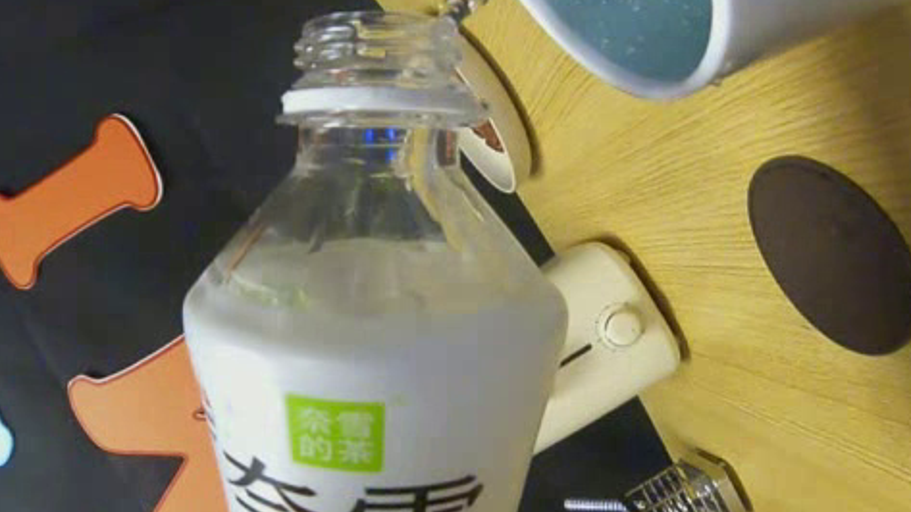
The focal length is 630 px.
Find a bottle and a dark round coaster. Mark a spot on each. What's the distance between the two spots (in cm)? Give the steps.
Bottle: at (376, 312), depth ≈ 7.9 cm
Dark round coaster: at (829, 241), depth ≈ 19.9 cm
Offset in the image plane ≈ 18.0 cm
Depth offset = 19.9 - 7.9 = 12.0 cm
Total distance = √(offset in the image plane² + depth offset²) = √(18.0² + 12.0²) = 21.6 cm
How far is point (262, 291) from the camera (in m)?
0.084
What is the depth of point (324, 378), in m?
0.077
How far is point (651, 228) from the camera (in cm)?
36.8
